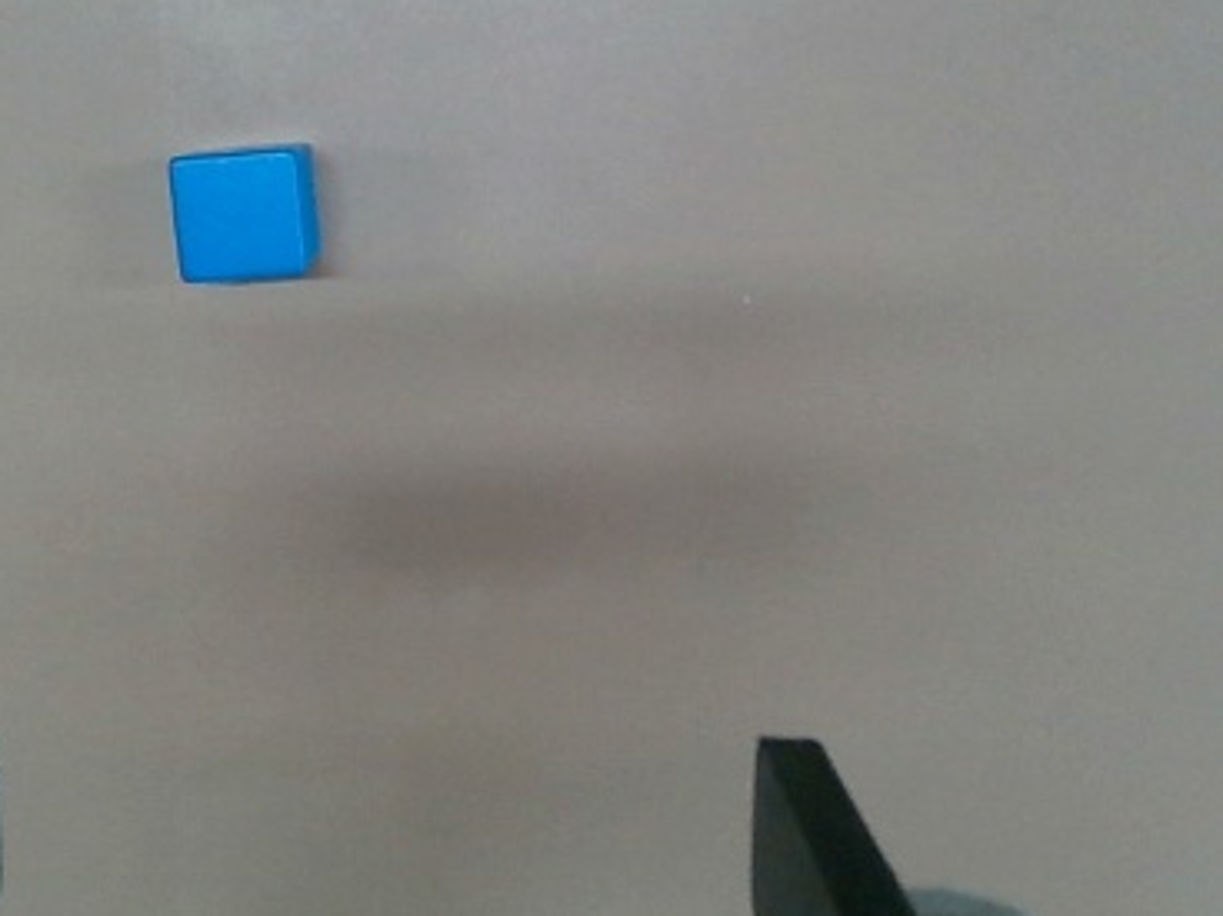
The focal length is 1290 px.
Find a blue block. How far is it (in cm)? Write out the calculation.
Position in the image: (244, 204)
Edges: (173, 221), (316, 209)
Apparent size = √((316 − 173)² + (221 − 209)²) = 144 px
Actual size ≈ 5.5 cm
Depth = focal length × actual size ÷ apparent size = 1290 × 5.5 ÷ 144 = 49.3 cm
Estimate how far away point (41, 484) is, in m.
0.57
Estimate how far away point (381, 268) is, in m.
0.55
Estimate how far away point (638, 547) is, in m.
0.57
